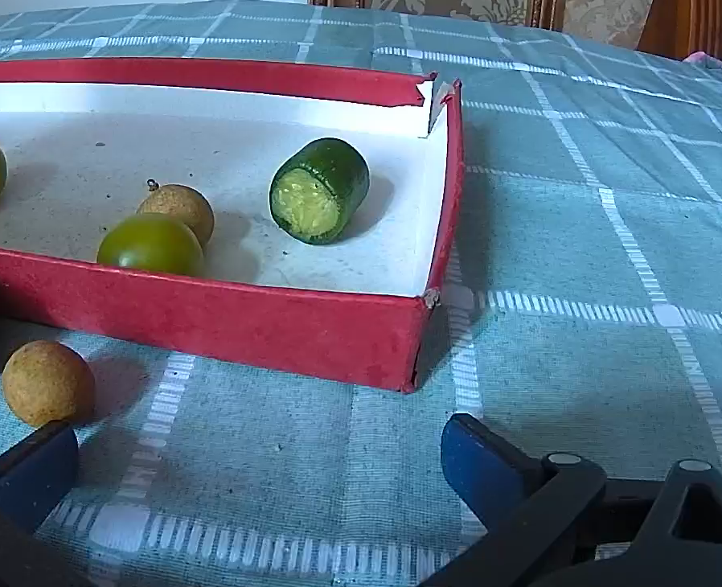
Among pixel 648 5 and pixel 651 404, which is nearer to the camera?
pixel 651 404

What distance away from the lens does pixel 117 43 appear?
44.6 cm

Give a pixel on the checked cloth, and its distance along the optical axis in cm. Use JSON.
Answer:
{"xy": [629, 312], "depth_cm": 21.8}

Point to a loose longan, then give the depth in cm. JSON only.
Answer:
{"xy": [47, 382], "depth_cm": 13.9}

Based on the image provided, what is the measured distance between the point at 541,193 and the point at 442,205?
0.101 metres

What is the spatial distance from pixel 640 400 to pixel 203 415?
0.138 meters

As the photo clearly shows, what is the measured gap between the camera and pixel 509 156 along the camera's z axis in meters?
0.317

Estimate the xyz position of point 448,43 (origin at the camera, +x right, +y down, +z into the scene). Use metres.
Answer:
(0.083, -0.220, 0.499)

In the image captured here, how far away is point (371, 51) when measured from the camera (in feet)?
1.497

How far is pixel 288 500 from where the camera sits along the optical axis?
14.3 cm

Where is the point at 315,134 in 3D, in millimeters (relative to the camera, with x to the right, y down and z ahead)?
(-22, -82, 305)

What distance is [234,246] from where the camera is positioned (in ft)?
0.738

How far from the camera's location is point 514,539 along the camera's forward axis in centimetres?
7.2

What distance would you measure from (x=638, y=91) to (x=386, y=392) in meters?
0.423

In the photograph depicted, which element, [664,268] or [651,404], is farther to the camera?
[664,268]

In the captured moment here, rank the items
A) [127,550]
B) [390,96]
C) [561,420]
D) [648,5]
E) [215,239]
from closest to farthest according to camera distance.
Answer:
[127,550] < [561,420] < [215,239] < [390,96] < [648,5]

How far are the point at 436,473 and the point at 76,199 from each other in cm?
19.3

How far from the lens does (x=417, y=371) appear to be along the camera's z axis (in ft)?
0.603

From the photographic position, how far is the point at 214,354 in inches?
6.87
